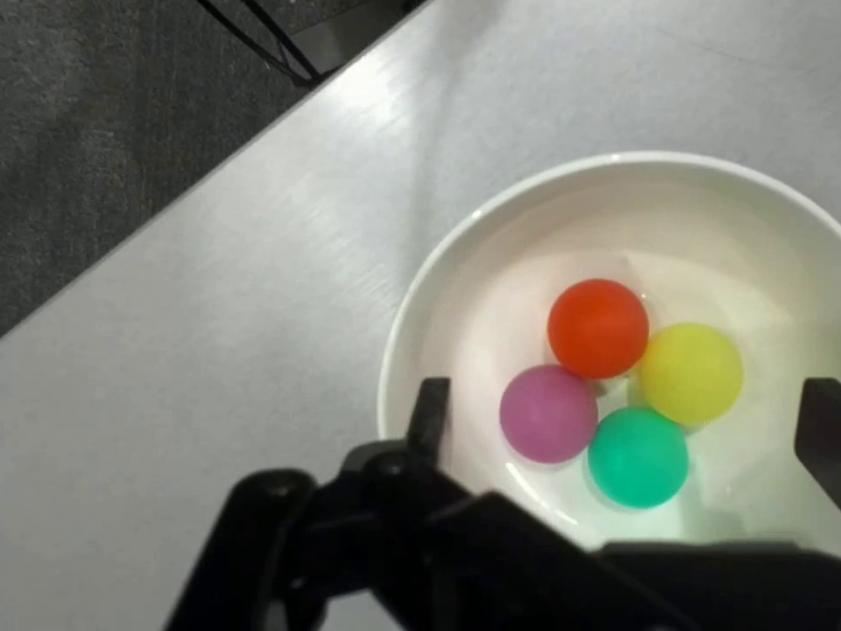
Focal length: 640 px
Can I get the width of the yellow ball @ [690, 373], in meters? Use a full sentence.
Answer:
A gripper closing on the yellow ball @ [690, 373] needs an opening of about 0.037 metres.
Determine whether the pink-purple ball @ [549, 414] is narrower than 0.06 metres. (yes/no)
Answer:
yes
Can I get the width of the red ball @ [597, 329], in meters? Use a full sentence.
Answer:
The estimated width of the red ball @ [597, 329] is 0.039 metres.
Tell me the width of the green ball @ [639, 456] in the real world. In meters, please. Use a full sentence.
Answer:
The green ball @ [639, 456] has a width of 0.037 metres.
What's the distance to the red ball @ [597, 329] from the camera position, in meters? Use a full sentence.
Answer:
The depth of the red ball @ [597, 329] is 0.240 metres.
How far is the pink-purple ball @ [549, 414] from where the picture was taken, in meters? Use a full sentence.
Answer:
In camera coordinates, the pink-purple ball @ [549, 414] has a depth of 0.244 metres.
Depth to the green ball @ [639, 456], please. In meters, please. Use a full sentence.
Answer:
The camera's distance to the green ball @ [639, 456] comes out to 0.237 metres.
